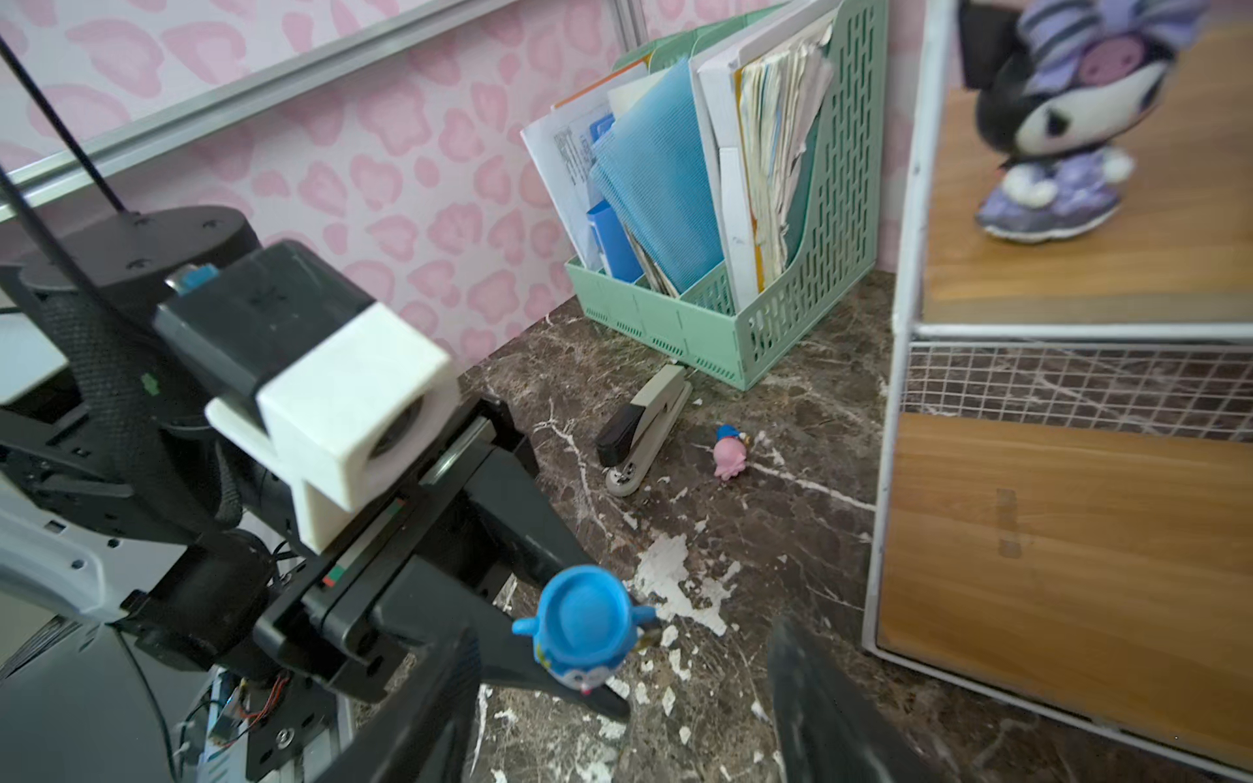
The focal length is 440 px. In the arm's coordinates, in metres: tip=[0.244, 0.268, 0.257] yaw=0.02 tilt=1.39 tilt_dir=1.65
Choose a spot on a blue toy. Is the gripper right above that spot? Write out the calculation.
Blue toy: at (585, 628)
Where the gripper would land: below the picture
Offset right in the picture ≈ -0.014 m
Offset up in the picture ≈ 0.009 m
Picture right, in the arm's axes = (cos(yaw), sin(yaw)) = (cos(0.02), sin(0.02)) = (1.000, 0.020)
Picture up, in the arm's axes = (-sin(yaw), cos(yaw)) = (-0.020, 1.000)
Move = offset right × picture right + offset up × picture up = -0.014 × (1.000, 0.020) + 0.009 × (-0.020, 1.000) = (-0.014, 0.009) m
New position = tip + move = (0.244, 0.268) + (-0.014, 0.009) = (0.230, 0.277) m
Length of the move = √((-0.014)² + 0.009²) = 0.017 m
Lined up (within 0.02 m)? 0.017 < 0.02, so yes
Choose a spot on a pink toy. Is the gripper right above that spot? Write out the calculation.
Pink toy: at (729, 455)
Where the gripper would land: below the picture
Offset right in the picture ≈ 0.035 m
Offset up in the picture ≈ 0.239 m
Picture right, in the arm's axes = (cos(yaw), sin(yaw)) = (cos(0.02), sin(0.02)) = (1.000, 0.020)
Picture up, in the arm's axes = (-sin(yaw), cos(yaw)) = (-0.020, 1.000)
Move = offset right × picture right + offset up × picture up = 0.035 × (1.000, 0.020) + 0.239 × (-0.020, 1.000) = (0.030, 0.240) m
New position = tip + move = (0.244, 0.268) + (0.030, 0.240) = (0.274, 0.508) m
Length of the move = √(0.030² + 0.240²) = 0.242 m
Lined up (within 0.02 m)? 0.242 ≥ 0.02, so no
